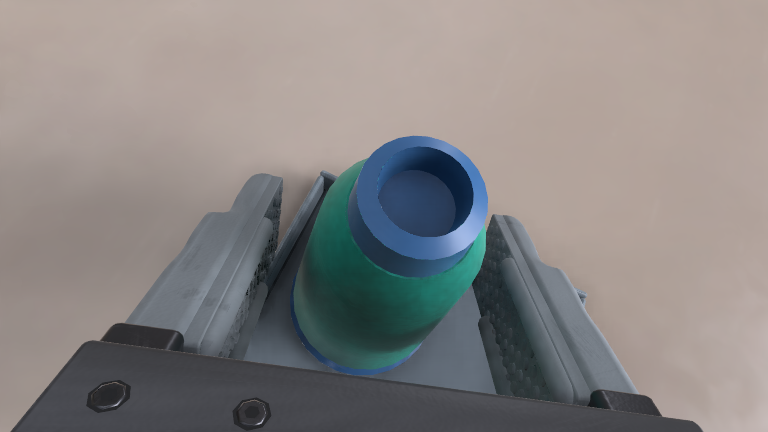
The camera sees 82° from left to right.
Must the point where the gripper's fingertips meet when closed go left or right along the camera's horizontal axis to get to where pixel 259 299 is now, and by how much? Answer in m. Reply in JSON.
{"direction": "left", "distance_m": 0.035}

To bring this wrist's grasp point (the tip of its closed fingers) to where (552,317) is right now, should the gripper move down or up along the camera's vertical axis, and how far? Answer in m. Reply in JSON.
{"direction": "down", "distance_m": 0.019}

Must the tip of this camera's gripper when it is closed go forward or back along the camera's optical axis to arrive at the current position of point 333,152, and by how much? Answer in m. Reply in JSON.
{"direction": "forward", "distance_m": 0.064}

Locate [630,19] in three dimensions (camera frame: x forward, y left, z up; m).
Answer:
(0.279, -0.156, 0.124)

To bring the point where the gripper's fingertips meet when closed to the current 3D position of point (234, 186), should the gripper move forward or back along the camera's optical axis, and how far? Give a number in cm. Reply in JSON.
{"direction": "forward", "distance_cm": 5.1}

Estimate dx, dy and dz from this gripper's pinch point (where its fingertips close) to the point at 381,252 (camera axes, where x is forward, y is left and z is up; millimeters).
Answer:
(-73, 0, -2)

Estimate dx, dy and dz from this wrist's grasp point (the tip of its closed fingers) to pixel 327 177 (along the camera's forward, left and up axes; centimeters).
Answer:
(4.3, 2.5, 2.2)

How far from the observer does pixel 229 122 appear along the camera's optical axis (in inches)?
8.48

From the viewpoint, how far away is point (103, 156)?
7.90 inches

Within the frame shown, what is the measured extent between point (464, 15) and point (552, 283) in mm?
198

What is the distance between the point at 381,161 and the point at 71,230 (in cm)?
17.0

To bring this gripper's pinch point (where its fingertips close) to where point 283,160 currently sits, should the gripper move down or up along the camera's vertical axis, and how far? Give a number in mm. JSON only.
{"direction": "up", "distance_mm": 32}

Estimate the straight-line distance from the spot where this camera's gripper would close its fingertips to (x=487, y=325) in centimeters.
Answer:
4.7

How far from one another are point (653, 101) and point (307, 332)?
0.24 metres

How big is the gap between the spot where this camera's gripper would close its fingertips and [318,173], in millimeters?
72

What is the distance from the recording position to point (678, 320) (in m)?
0.21

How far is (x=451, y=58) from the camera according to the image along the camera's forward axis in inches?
9.77

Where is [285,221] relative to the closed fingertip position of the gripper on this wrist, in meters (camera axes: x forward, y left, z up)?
(0.049, 0.045, 0.003)

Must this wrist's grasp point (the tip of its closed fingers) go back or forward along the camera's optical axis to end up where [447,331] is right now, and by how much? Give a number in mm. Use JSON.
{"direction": "forward", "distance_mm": 39}

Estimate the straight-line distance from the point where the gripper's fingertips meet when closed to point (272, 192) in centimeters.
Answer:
4.1
